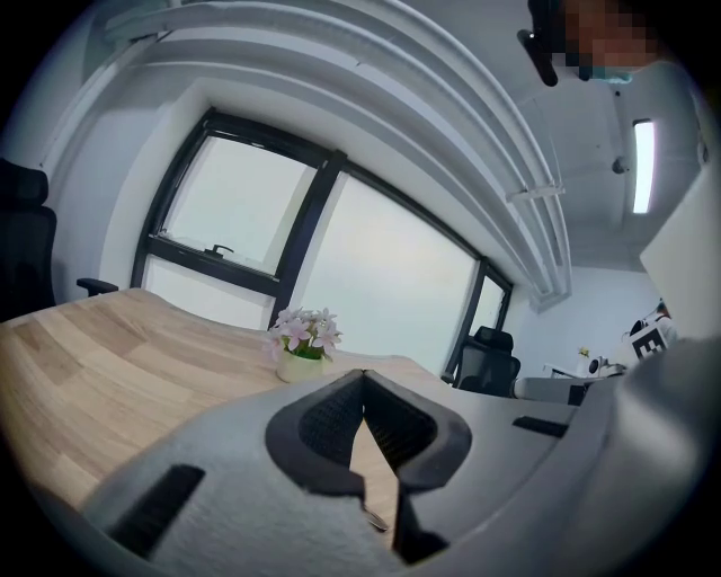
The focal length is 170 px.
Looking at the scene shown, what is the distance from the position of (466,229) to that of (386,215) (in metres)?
0.706

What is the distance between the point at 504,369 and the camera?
3.485 ft

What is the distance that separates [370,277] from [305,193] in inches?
26.70

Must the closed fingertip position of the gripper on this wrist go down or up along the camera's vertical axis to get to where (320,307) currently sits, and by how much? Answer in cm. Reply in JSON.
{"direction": "down", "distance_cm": 7.6}

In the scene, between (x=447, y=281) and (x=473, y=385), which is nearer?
(x=473, y=385)

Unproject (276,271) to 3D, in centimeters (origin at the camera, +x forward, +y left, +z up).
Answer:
(87.1, 46.0, 8.5)

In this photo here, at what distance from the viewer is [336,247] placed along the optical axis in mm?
1047

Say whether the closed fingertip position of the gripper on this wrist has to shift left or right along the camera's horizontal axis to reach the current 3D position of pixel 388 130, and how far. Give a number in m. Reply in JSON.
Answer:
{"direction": "right", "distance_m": 0.141}

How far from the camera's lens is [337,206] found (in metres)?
1.020

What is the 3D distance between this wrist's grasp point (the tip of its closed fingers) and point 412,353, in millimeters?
1458

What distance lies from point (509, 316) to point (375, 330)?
2.018 meters

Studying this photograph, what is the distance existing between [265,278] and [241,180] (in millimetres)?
597

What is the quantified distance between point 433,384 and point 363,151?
125.5 centimetres

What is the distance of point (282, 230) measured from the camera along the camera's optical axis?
2.966 feet

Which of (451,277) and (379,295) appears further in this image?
(451,277)

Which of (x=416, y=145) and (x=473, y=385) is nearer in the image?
(x=416, y=145)

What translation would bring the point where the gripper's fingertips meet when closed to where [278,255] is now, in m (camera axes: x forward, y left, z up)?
(0.805, 0.480, 0.234)

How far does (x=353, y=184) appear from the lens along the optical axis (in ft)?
3.420

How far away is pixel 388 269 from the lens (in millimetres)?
1206

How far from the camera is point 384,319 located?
48.77 inches

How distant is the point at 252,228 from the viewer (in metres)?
0.839

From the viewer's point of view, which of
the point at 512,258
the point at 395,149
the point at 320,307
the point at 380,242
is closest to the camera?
the point at 395,149

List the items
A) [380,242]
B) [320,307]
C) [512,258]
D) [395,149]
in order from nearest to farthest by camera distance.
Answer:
1. [395,149]
2. [320,307]
3. [380,242]
4. [512,258]

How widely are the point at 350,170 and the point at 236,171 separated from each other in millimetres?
704

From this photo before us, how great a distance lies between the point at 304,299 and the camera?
1005 millimetres

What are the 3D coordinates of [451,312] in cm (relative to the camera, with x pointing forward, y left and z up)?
(153.4, -87.9, -25.6)

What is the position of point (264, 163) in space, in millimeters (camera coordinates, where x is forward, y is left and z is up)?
(794, 570, 724)
